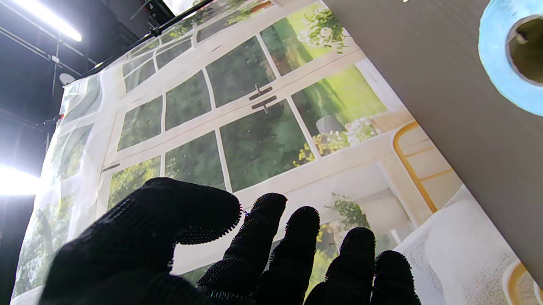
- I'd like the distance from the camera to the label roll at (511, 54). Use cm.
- 15.2 cm
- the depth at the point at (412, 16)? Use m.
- 0.336 m
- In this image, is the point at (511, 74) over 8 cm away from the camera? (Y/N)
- Y
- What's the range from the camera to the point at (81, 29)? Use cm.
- 302.4 cm
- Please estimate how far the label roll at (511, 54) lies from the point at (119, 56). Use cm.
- 124.9 cm
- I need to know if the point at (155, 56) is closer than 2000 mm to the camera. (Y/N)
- Y
